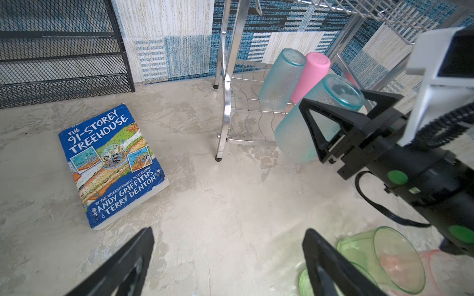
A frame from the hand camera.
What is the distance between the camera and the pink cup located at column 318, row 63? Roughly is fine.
0.38 m
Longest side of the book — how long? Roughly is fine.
0.20 m
